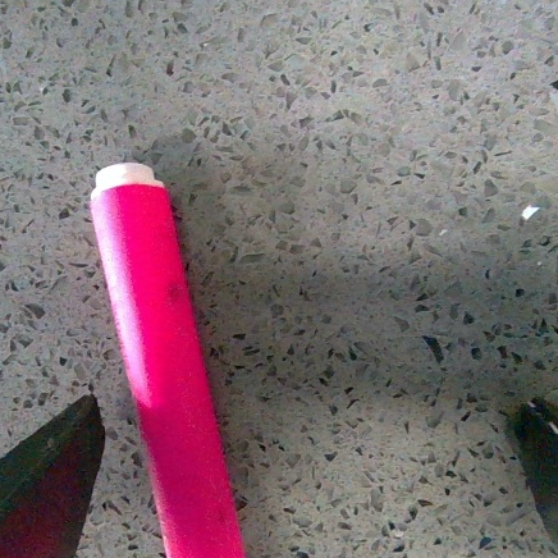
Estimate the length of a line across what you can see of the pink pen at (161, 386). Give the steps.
Physical size ≈ 1.4 cm
Endpoints: (132, 393), (206, 377)
Size in pixels = sqrt((206 - 132)^2 + (393 - 377)^2) = 76 px
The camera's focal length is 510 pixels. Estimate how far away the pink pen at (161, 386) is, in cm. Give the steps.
Depth = focal length * physical size / size in pixels = 510 * 1.4 / 76 = 9.4 cm
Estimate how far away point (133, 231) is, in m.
0.097
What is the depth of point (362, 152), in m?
0.104
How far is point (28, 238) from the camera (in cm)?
11.2
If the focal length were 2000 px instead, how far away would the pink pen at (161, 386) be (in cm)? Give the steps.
Depth = focal length * physical size / size in pixels = 2000 * 1.4 / 76 = 36.8 cm
